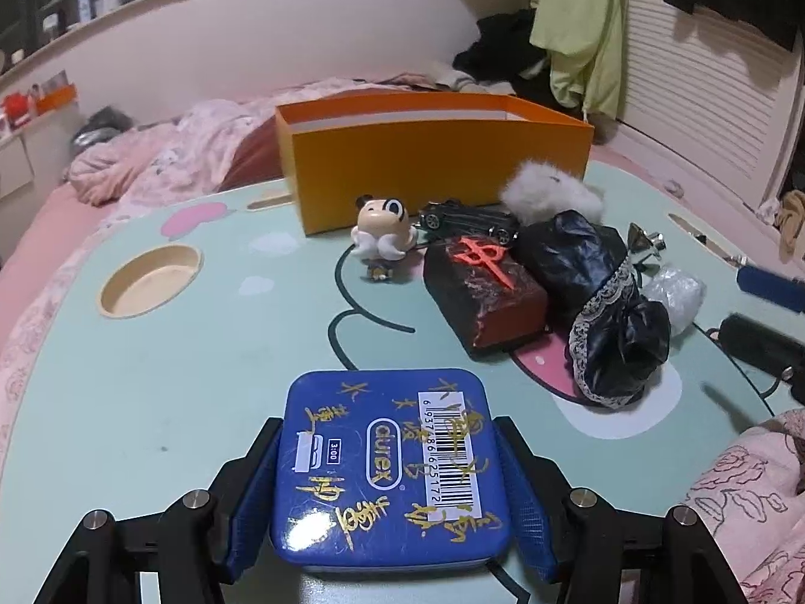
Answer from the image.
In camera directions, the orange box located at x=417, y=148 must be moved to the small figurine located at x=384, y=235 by 0.020 m to the left, 0.063 m down and 0.030 m back.
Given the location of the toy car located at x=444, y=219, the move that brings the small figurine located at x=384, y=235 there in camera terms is 0.033 m to the right, 0.015 m up and 0.020 m forward.
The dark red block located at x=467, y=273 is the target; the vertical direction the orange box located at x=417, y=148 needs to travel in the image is down.
